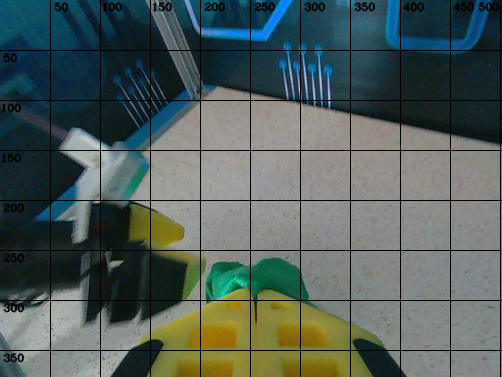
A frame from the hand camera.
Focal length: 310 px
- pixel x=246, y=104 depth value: 0.77m
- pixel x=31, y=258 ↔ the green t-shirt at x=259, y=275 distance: 0.20m
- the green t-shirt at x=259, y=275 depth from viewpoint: 0.10m
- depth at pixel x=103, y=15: 0.67m
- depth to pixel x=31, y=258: 0.22m
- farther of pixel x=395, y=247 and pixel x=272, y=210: pixel x=272, y=210
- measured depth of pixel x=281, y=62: 0.67m
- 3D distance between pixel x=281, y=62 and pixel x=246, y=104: 0.14m
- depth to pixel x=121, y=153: 0.22m
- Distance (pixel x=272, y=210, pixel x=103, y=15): 0.57m
